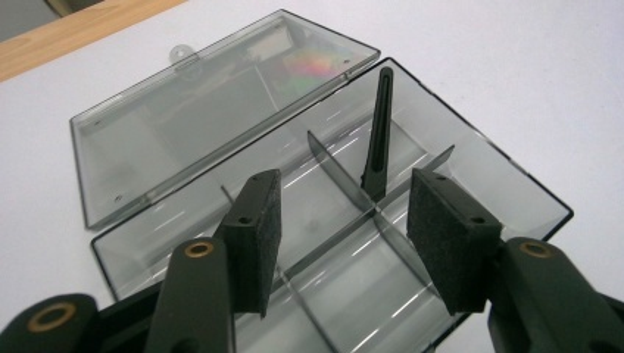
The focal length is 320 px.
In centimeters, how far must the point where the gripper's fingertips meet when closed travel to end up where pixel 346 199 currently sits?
7.9

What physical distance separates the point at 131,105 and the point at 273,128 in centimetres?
13.0

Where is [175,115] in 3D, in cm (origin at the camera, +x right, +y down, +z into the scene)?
(-9.7, -4.4, 22.7)

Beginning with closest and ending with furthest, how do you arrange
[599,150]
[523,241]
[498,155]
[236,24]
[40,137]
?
1. [523,241]
2. [498,155]
3. [599,150]
4. [40,137]
5. [236,24]

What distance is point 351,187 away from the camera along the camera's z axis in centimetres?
17.8

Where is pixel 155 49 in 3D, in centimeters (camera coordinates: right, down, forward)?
(-12.7, -10.3, 25.7)

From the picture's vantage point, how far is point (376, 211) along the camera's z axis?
0.171 m

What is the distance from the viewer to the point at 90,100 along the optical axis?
0.236 metres

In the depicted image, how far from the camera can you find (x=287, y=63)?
0.791ft

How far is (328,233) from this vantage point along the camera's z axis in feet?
0.602

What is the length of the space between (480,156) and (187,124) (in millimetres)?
186

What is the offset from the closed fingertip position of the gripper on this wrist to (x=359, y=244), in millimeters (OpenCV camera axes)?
(17, 31, 66)

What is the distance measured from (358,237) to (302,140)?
0.224 feet

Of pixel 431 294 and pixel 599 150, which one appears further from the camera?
pixel 599 150

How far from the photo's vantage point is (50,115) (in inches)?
9.12

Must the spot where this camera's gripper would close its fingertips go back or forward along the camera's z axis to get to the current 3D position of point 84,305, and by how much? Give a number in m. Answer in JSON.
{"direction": "back", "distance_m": 0.057}

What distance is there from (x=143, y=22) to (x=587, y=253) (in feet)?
1.170

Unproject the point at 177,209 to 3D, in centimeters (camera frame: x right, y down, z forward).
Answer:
(-7.6, 1.9, 18.0)

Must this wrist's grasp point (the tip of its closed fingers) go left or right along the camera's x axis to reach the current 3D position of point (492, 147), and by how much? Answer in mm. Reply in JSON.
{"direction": "right", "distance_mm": 79}

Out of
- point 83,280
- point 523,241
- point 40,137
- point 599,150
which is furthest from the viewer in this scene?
point 40,137

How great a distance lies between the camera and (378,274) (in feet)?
0.565

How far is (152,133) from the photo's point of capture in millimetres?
221

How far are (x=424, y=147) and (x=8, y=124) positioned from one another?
29.4cm

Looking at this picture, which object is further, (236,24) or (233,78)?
(236,24)

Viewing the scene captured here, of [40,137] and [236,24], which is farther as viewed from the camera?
[236,24]

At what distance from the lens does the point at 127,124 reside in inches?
8.84

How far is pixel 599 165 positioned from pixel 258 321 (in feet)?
0.742
